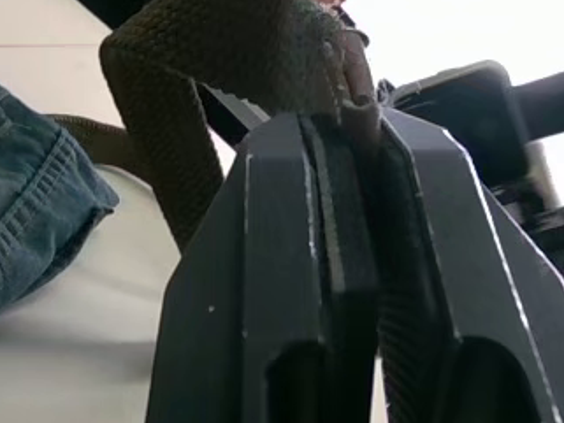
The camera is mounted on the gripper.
- Give me the range from the camera to pixel (362, 72). [mm] No need to be exact.
= 85
- Can you measure pixel (362, 72) to pixel (245, 78) in mm? No need to be exact.
= 24
- Assess if pixel (37, 278) is at a larger distance from the camera than pixel (508, 148). (Y/N)
= Y
- what is distance between pixel (508, 148) and pixel (99, 371)
[mm] No need to be exact.
= 197
- Pixel (99, 371) — depth in mm? No need to be exact.
= 310
- Compute the depth of pixel (81, 385) in camera coordinates. [mm] No need to be exact.
= 295
- What depth does the camera see pixel (245, 78) at in mm? No need to be exact.
= 103
